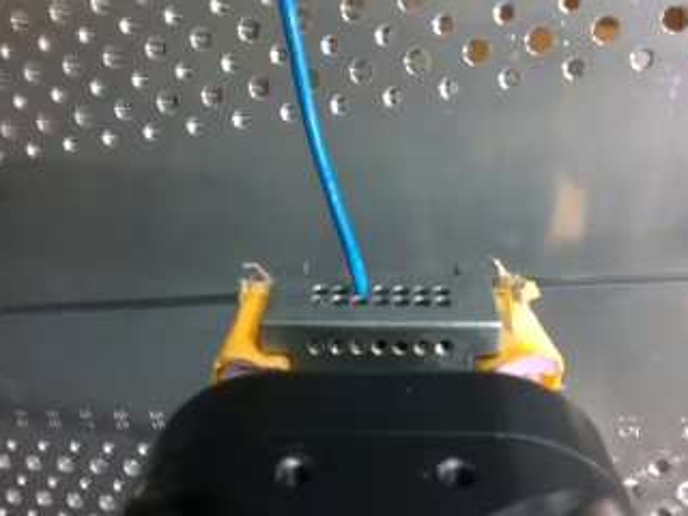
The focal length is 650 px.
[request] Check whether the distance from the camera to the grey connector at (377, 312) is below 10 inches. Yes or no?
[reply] yes
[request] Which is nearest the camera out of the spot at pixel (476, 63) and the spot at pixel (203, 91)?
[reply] the spot at pixel (476, 63)
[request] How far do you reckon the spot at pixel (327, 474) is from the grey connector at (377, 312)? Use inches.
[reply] 1.8 inches
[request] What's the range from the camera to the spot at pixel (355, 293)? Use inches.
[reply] 4.7 inches
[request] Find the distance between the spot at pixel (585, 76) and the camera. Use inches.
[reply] 8.7 inches
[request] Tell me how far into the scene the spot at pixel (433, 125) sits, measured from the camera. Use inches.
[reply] 9.6 inches
